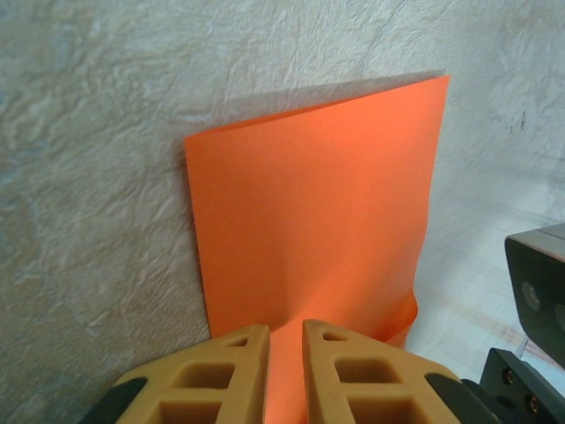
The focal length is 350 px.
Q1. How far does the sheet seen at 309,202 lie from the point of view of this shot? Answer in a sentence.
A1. It's roughly 3.4 inches from the lens.

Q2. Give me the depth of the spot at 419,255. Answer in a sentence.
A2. Its depth is about 5.8 inches.

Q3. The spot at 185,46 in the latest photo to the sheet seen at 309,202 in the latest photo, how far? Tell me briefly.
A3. Close to 1.8 inches.

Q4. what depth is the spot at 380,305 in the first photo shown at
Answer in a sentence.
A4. I'd estimate 5.4 inches.

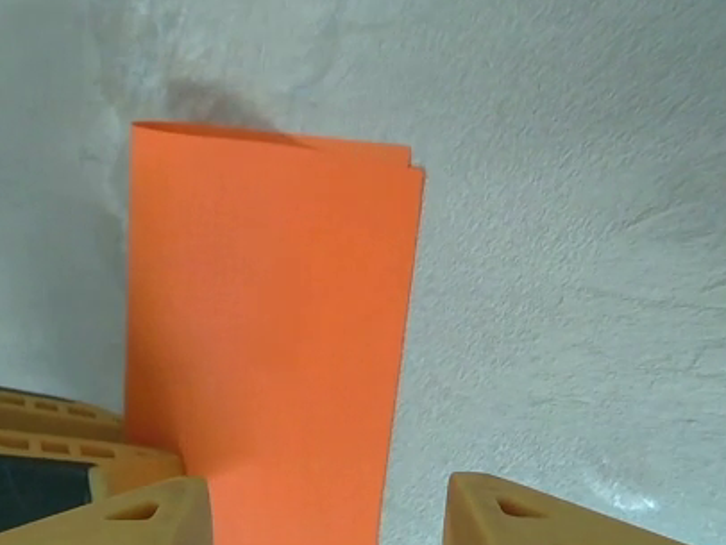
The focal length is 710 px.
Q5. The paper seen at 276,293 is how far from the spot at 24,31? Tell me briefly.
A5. Approximately 6.2 inches.

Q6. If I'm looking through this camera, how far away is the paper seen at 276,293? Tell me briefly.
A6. Close to 7.5 inches.

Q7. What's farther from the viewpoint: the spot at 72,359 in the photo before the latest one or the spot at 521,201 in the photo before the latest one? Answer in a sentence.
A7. My answer is the spot at 521,201 in the photo before the latest one.

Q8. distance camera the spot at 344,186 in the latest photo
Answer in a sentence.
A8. That's 6.8 inches.

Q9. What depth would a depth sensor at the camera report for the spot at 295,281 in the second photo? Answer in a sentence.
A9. The spot at 295,281 in the second photo sits about 7.3 inches away.

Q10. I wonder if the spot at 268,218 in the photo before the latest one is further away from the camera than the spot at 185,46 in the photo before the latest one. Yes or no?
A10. Yes

